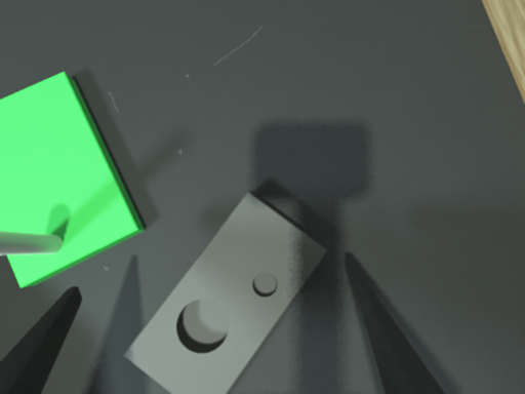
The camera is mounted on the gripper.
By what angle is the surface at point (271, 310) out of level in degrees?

0°.

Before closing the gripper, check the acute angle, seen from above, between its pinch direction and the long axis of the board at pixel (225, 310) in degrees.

53°.

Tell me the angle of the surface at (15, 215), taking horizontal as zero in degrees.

0°.

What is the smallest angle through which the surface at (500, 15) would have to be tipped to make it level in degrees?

90°.

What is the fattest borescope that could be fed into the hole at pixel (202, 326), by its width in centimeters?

2 centimetres.

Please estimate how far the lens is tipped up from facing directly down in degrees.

9°.

